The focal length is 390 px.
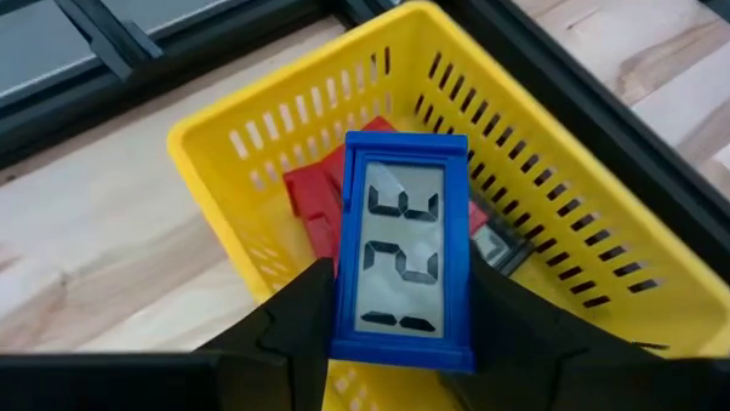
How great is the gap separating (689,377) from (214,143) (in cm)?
13.8

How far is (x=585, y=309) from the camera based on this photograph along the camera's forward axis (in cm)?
16.4

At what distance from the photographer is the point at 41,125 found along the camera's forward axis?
0.582 ft

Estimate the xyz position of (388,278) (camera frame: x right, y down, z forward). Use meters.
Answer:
(0.006, 0.020, 0.106)

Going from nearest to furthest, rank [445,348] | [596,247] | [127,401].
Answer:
[127,401] → [445,348] → [596,247]

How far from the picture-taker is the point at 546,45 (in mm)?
199

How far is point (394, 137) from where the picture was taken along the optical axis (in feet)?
0.386

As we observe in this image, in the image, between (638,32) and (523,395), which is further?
(638,32)

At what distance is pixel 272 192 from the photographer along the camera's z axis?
178 mm

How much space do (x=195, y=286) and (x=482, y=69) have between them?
14.8cm

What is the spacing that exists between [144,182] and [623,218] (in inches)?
7.89

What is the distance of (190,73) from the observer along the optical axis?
20.4cm

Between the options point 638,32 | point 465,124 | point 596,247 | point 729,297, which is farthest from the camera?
point 638,32

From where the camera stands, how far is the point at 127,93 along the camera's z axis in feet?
0.628

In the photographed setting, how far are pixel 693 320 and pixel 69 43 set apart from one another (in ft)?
0.923

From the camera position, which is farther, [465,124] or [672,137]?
[672,137]

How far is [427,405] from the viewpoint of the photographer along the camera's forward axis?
15.3 centimetres

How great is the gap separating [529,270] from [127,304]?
0.572 ft

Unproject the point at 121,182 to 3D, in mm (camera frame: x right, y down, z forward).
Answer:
(-116, -11, 185)

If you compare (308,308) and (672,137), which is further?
(672,137)

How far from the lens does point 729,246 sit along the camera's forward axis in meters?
0.166

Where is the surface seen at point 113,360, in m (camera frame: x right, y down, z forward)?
(-0.023, 0.014, 0.035)

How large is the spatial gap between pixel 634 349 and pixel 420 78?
0.467 ft
